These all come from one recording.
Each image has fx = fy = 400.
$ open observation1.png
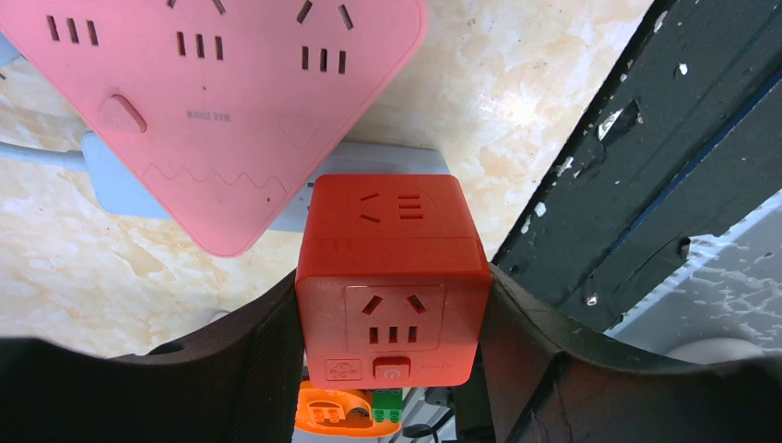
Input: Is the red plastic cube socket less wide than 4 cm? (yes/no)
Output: no
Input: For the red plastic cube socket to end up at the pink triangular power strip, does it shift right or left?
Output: left
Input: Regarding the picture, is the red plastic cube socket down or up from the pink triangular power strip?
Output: down
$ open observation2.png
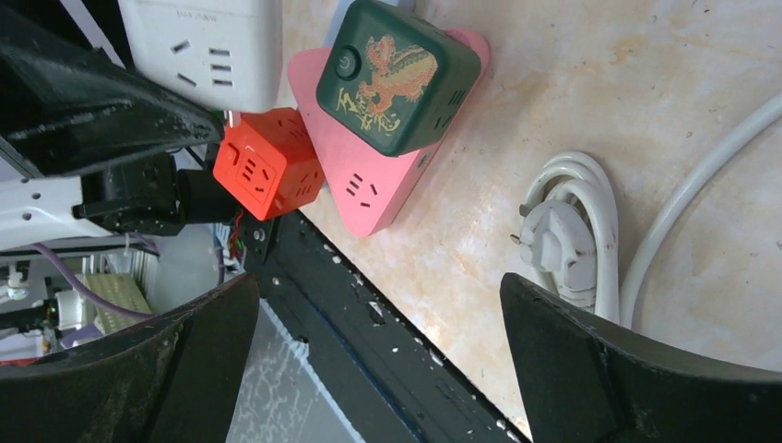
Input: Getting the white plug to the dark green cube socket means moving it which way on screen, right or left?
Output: left
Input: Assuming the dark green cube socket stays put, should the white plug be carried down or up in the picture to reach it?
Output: up
